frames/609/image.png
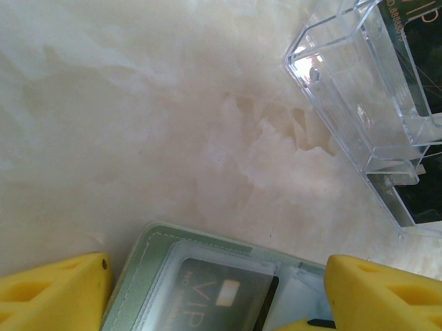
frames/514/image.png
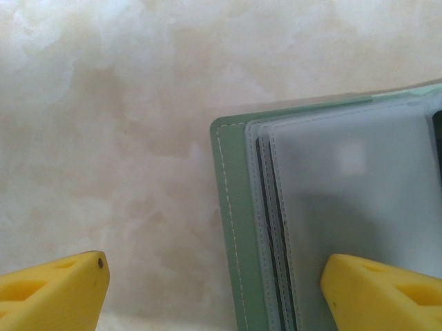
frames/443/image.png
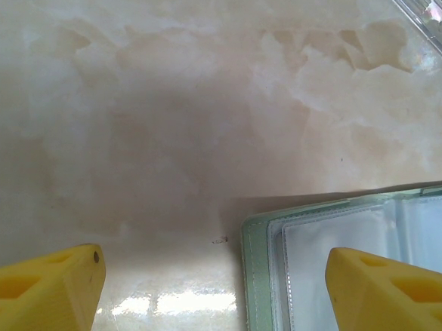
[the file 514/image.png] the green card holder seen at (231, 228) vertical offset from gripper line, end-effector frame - Up: 0.009 meters.
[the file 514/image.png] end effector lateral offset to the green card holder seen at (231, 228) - Right: 0.005 meters.
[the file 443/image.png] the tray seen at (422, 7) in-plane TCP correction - Right: 0.113 meters, up: 0.073 meters.
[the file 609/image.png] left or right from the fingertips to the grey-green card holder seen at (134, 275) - Left.
